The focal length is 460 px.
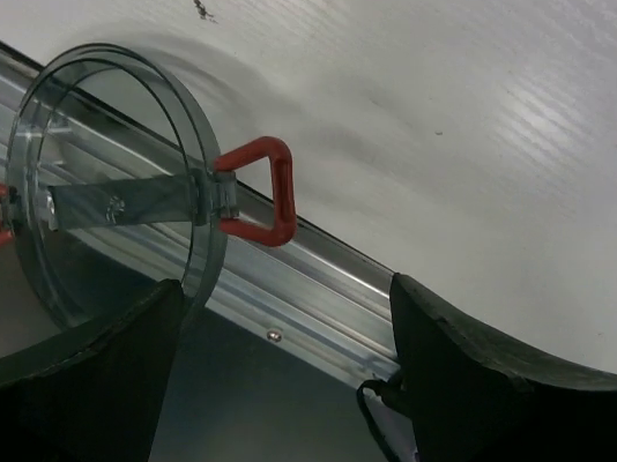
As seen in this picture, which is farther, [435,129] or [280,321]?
[280,321]

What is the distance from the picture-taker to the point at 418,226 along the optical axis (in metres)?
0.227

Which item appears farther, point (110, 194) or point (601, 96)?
point (110, 194)

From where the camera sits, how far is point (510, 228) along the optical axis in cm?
21.3

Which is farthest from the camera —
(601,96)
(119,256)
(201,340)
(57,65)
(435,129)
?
(201,340)

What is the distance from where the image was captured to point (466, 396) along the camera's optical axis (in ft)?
0.266

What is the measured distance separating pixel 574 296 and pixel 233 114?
189mm

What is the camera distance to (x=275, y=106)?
0.687 ft

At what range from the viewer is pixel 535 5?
0.512ft

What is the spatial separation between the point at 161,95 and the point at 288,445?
0.272 m

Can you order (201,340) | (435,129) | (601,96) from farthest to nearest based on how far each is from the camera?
(201,340)
(435,129)
(601,96)

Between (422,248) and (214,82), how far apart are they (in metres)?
0.131

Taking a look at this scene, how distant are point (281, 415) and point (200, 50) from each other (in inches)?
10.23

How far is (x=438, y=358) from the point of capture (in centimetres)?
9.7

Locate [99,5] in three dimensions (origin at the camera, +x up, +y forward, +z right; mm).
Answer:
(102, 202, -94)

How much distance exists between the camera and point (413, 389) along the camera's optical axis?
0.395 feet

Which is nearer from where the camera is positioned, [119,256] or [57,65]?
[57,65]

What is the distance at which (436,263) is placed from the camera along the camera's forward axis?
0.239 metres

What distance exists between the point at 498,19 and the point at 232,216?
0.443 ft

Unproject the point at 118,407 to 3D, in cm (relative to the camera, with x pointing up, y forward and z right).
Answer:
(-3.7, 9.5, -4.0)

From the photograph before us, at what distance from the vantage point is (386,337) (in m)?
0.283

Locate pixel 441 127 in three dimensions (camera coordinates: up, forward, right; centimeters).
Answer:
(4.4, 19.3, 5.6)

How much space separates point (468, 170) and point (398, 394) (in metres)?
0.170
